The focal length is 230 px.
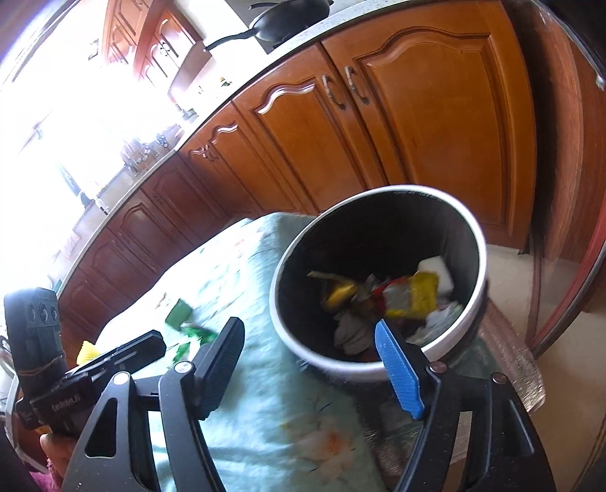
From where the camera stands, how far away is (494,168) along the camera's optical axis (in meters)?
0.405

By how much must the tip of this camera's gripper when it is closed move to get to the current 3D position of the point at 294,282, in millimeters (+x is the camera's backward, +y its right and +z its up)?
(-121, -15, 12)

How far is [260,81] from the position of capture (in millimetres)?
572

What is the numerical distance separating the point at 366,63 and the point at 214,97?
1305 millimetres

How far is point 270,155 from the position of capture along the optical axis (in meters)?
0.869

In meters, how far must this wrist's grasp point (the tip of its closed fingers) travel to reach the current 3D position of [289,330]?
0.069

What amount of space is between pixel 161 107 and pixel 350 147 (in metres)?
2.033

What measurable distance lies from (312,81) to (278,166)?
429 millimetres

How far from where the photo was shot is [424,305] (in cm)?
20.5

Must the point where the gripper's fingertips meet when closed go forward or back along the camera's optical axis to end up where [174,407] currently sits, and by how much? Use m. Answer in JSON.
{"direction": "back", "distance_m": 0.077}

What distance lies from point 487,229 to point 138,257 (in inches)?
72.72

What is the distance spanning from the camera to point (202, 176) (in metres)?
1.383

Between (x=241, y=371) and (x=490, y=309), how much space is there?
456mm

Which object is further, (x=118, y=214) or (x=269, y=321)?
(x=118, y=214)

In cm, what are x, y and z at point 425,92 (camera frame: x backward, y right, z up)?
(-37.4, 26.2, 37.3)

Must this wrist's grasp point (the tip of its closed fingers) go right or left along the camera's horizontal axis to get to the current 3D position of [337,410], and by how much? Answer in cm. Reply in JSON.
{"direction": "right", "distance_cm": 2.7}

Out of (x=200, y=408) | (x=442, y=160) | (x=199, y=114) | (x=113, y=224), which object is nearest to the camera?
(x=200, y=408)

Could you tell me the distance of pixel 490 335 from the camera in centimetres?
31.4

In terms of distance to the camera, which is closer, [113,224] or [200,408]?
[200,408]

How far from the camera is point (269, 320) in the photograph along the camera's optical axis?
0.778ft

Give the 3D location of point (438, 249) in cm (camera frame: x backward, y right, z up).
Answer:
(-24.7, 15.4, 1.1)

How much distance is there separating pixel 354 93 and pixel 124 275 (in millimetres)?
1657

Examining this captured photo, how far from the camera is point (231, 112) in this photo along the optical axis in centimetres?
75.7

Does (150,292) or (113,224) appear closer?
(150,292)

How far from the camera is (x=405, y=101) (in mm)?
424

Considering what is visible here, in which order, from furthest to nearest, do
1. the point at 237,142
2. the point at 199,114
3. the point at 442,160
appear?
the point at 199,114 → the point at 237,142 → the point at 442,160

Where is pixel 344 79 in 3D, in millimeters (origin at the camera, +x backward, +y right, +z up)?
(-451, 91, 449)
